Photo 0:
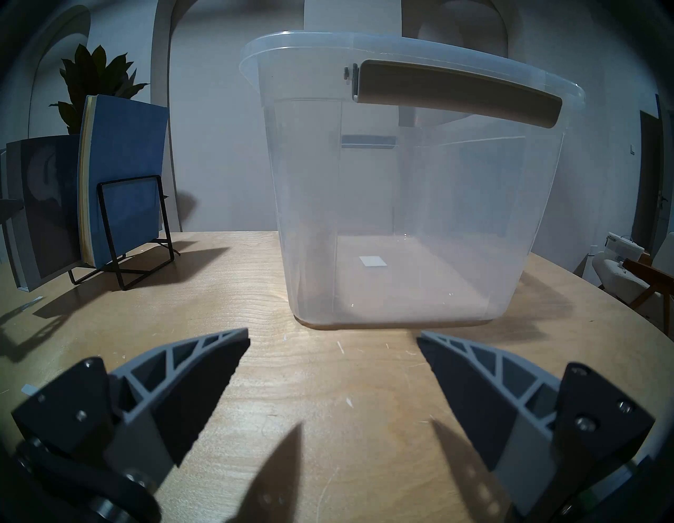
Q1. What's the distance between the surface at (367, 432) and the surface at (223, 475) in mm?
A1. roughly 83 mm

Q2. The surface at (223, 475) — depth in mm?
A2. roughly 115 mm

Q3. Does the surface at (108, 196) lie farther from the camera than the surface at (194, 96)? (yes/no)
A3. no

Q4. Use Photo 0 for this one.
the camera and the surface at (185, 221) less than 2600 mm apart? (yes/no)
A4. yes

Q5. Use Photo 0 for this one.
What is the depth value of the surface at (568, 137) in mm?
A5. roughly 1370 mm

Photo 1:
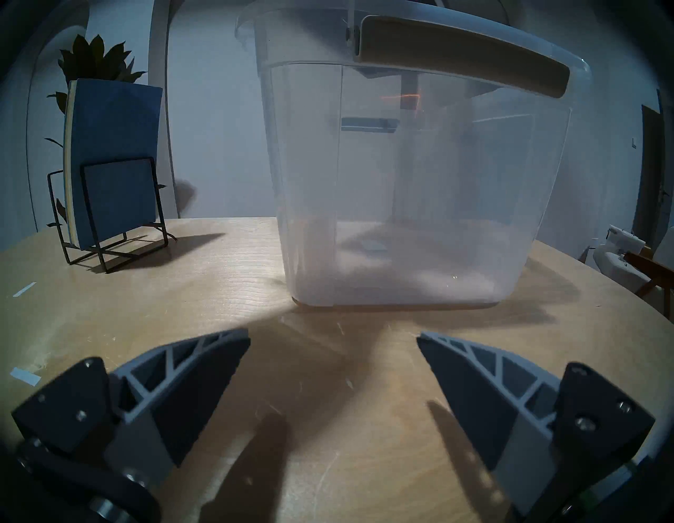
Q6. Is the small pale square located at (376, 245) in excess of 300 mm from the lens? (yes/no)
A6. no

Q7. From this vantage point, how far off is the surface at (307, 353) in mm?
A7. roughly 180 mm

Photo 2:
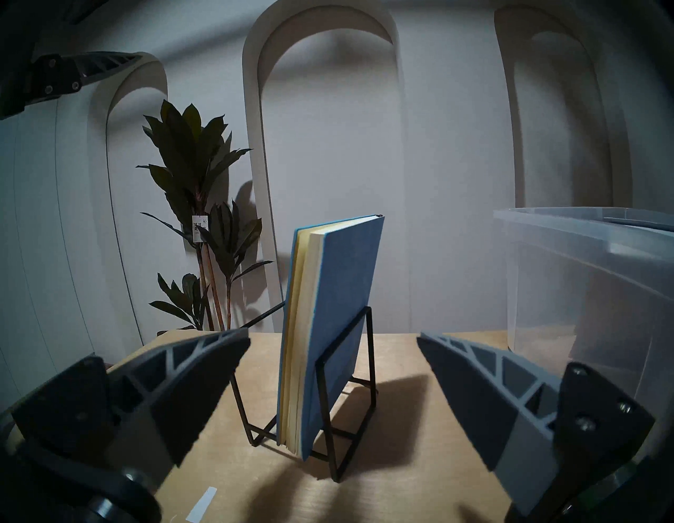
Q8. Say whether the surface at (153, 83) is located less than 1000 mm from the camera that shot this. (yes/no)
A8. no

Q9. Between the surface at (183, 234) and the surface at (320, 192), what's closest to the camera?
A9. the surface at (183, 234)

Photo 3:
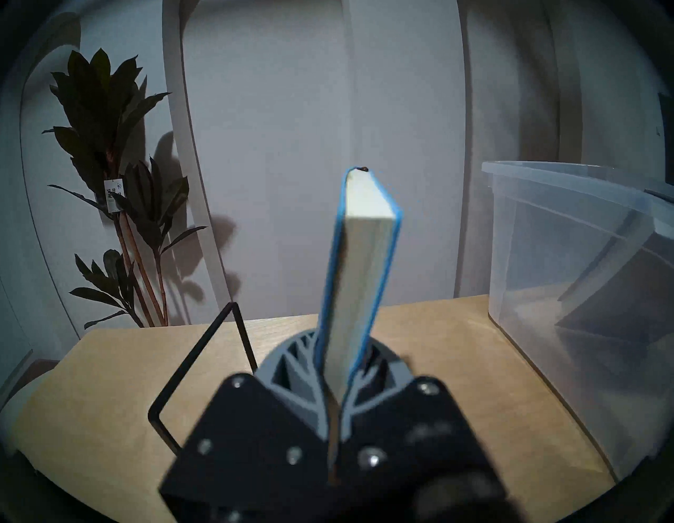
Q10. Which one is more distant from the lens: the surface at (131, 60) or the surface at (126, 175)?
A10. the surface at (126, 175)

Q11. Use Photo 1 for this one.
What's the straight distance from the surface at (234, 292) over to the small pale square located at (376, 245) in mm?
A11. roughly 157 mm

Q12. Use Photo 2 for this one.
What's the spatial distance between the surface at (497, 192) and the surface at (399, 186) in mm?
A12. roughly 486 mm

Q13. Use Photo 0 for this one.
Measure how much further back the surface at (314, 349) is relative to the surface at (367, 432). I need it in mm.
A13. roughly 72 mm

